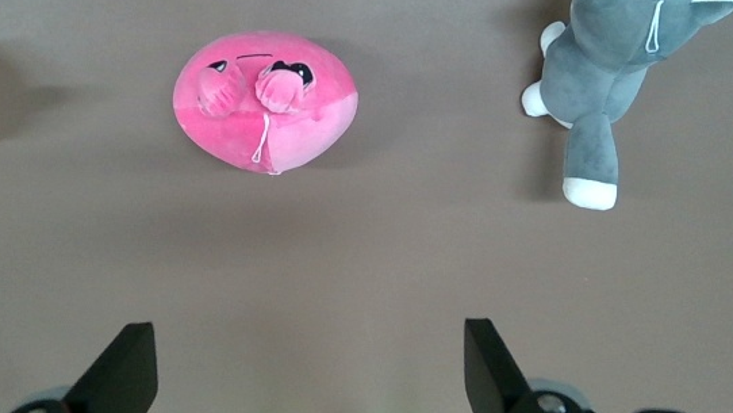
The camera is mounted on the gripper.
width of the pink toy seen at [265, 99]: 0.164 meters
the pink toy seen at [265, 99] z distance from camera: 0.443 meters
